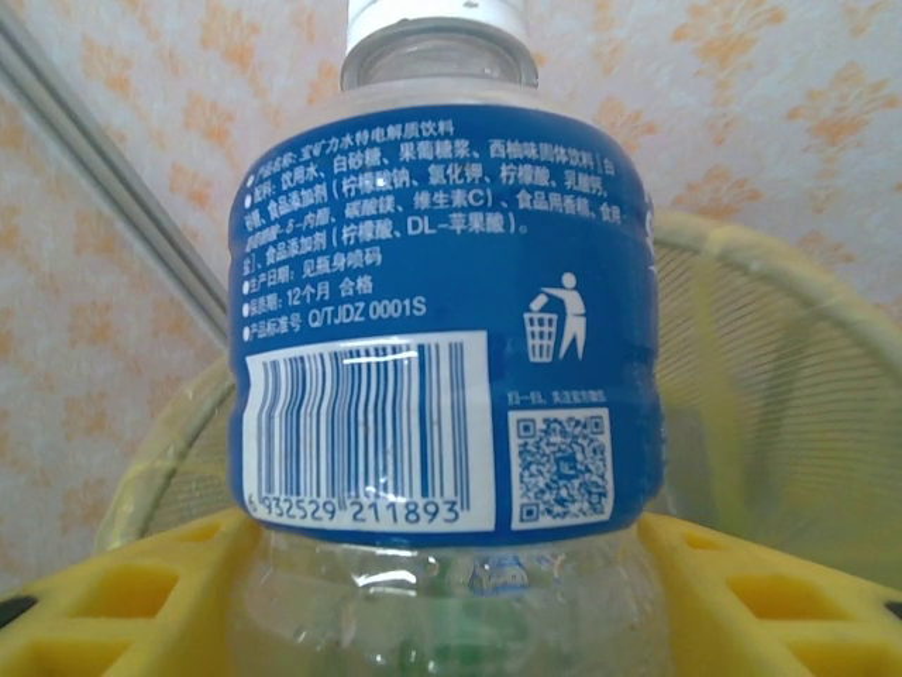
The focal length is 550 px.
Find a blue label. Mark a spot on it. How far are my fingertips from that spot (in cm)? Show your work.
Where the fingertips would meet: pixel (458, 541), depth ≈ 9.3 cm
Blue label: pixel (446, 278), depth ≈ 6.0 cm
Ahead = object depth - fingertip depth = 6.0 - 9.3 = -3.3 cm
Right of the fingertips ≈ -0.2 cm
Down from the fingertips ≈ -4.1 cm
Distance = √(ahead² + right² + down²) = √((-3.3)² + (-0.2)² + (-4.1)²) = 5.3 cm
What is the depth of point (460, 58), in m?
0.082
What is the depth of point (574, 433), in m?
0.062
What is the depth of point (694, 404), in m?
0.261
